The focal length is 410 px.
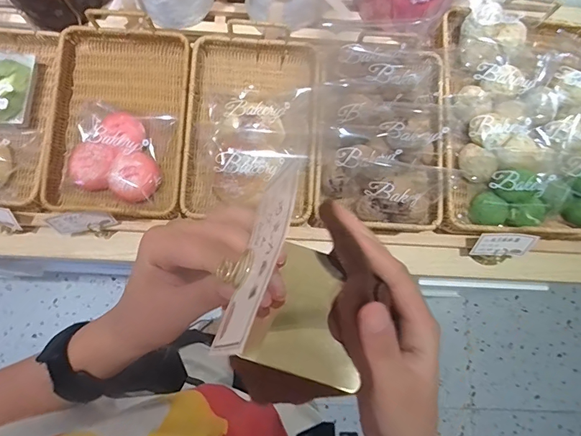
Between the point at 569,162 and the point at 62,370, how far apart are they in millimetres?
710

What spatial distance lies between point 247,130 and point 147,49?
9.51 inches

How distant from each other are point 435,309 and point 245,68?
45.04 inches

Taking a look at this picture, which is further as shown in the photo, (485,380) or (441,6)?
(485,380)

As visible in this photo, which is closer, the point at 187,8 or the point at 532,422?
the point at 187,8

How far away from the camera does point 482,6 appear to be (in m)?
0.690

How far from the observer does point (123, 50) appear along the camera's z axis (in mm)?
695

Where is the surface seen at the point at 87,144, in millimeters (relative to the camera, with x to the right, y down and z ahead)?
(-314, -114, 632)

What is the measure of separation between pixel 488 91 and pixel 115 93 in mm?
612

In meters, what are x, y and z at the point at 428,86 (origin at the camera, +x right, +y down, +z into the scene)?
(0.218, -0.208, 0.649)

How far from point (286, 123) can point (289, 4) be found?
183 millimetres

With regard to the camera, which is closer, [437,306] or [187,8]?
[187,8]

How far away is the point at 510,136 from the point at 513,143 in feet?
0.045

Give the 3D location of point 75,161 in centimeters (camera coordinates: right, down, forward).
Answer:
(-33.1, -8.7, 62.9)

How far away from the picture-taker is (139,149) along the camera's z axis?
0.631m

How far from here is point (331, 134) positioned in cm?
62.0

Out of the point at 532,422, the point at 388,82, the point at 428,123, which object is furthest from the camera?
the point at 532,422

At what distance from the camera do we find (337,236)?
21.6cm

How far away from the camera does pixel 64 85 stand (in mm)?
666

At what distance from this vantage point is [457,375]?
4.780 feet

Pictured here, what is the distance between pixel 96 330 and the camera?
0.272 meters

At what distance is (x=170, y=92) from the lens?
2.245 feet

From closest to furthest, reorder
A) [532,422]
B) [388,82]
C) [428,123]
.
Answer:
[388,82]
[428,123]
[532,422]
